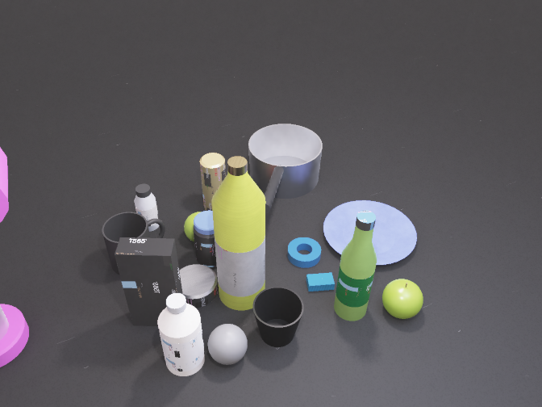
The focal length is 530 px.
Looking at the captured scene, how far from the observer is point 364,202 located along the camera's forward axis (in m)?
1.200

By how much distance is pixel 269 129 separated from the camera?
4.236 feet

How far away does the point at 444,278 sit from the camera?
1.059 metres

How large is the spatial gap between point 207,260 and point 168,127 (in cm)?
53.1

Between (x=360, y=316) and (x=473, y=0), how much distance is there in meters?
1.681

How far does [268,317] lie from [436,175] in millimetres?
592

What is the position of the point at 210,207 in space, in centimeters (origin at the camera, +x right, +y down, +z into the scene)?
(-13.3, 1.0, 117.6)

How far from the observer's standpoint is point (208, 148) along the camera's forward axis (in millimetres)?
1375

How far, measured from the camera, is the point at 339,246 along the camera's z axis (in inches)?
43.34

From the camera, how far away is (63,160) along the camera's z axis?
4.368 feet

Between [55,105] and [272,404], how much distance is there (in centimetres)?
110.1

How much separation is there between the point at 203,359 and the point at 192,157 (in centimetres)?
59.0

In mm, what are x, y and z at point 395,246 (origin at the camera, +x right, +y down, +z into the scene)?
(257, 89, 1112)

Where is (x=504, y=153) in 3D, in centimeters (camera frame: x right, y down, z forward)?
(59.3, -12.8, 137.6)

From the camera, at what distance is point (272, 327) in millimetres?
876

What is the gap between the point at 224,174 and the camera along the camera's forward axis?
1136 mm

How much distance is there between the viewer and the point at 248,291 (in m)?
0.959
